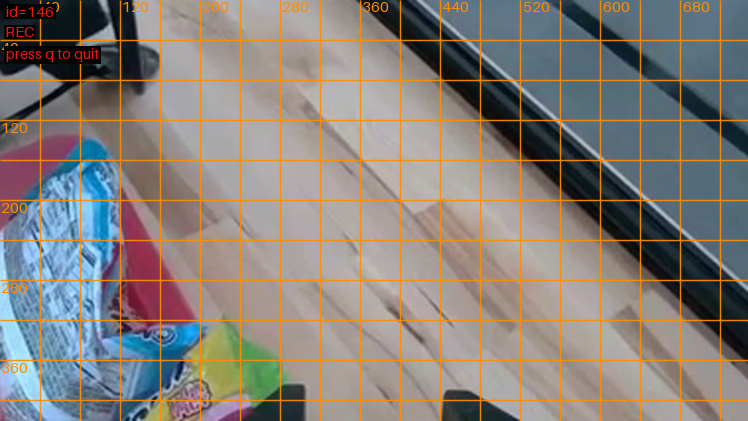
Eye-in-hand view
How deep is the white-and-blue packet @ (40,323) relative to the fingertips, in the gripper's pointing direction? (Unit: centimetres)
14.6 cm
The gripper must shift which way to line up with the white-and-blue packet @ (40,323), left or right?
Left
